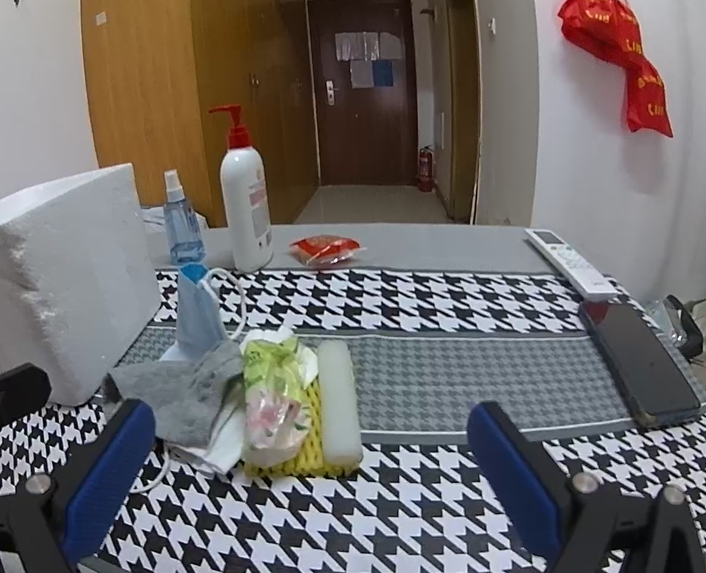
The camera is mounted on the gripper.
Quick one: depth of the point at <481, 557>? 0.148 meters
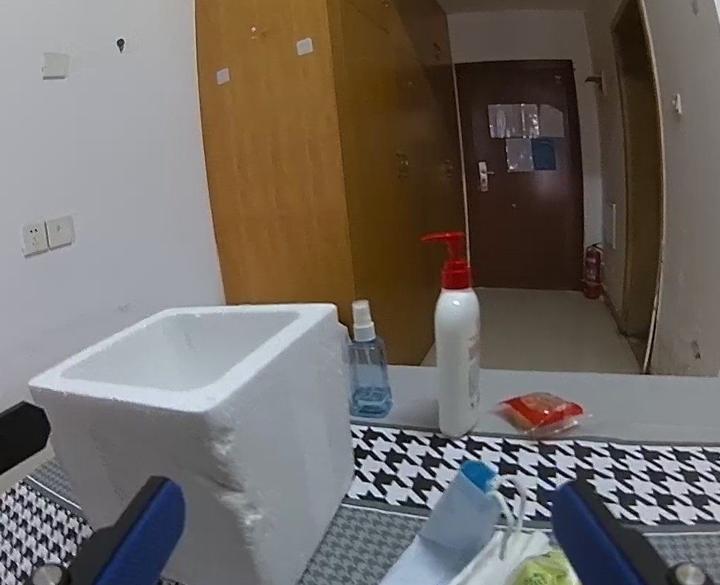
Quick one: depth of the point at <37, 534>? 0.298 meters
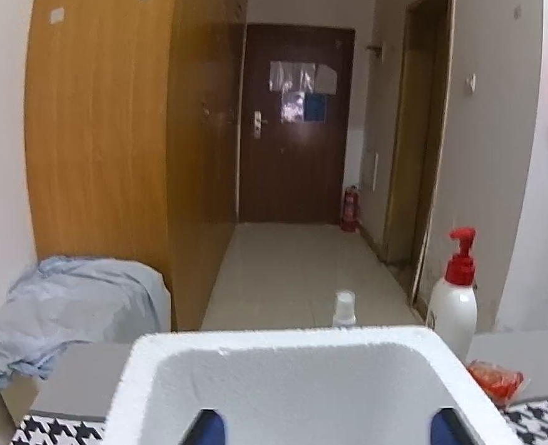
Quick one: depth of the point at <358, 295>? 2.365 meters
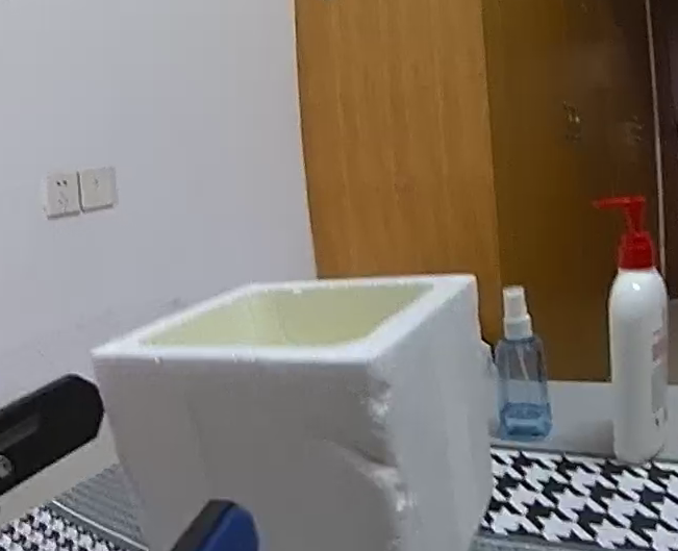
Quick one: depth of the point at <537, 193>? 1.797 meters
